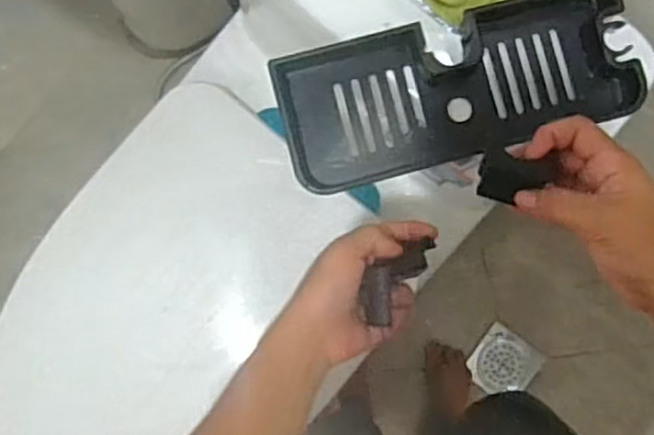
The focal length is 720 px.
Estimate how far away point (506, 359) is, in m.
1.28
